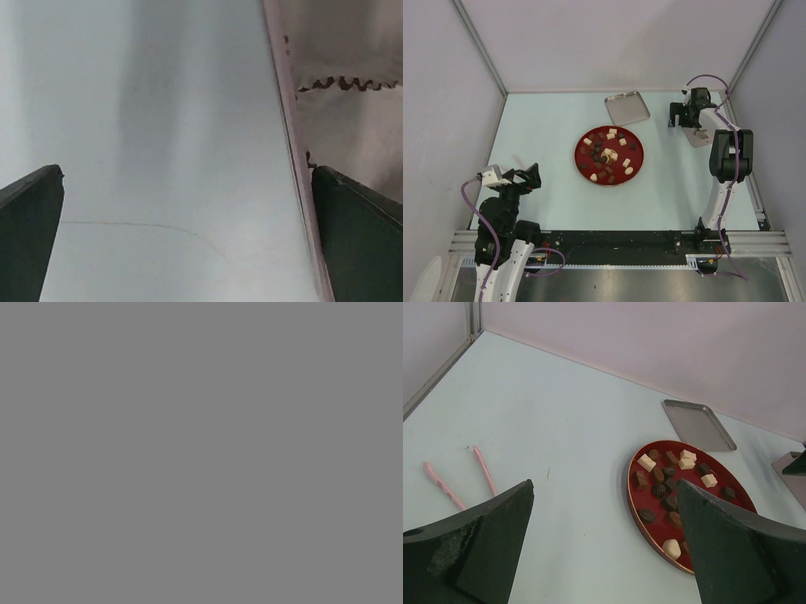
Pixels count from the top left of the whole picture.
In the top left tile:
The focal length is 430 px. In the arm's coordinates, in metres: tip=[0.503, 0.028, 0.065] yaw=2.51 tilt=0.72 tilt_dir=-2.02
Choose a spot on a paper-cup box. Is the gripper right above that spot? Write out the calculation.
Paper-cup box: at (276, 55)
Spot straight below the gripper: (202, 141)
Error right in the picture ≈ 0.030 m
Error up in the picture ≈ 0.040 m
Picture right, in the arm's axes = (cos(yaw), sin(yaw)) = (cos(2.51), sin(2.51)) = (-0.807, 0.590)
Picture up, in the arm's axes = (-sin(yaw), cos(yaw)) = (-0.590, -0.807)
Move = error right · picture right + error up · picture up = 0.030 · (-0.807, 0.590) + 0.040 · (-0.590, -0.807) = (-0.048, -0.015) m
New position = tip + move = (0.503, 0.028) + (-0.048, -0.015) = (0.455, 0.013) m
Distance to move = √((-0.048)² + (-0.015)²) = 0.050 m
Lined up (within 0.02 m)? 0.050 ≥ 0.02, so no
